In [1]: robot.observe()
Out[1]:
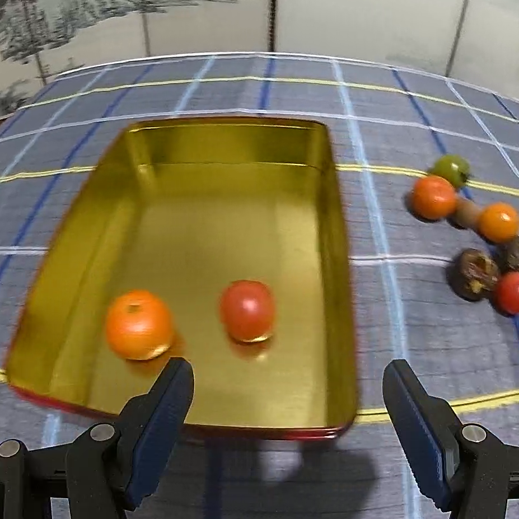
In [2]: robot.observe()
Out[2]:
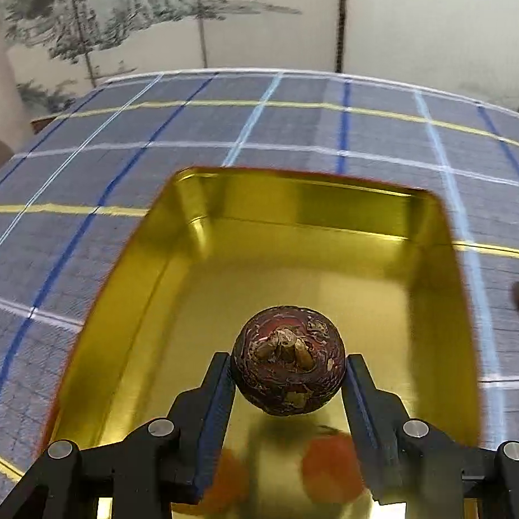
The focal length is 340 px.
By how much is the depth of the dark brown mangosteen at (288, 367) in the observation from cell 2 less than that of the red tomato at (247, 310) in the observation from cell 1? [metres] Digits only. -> 0.08
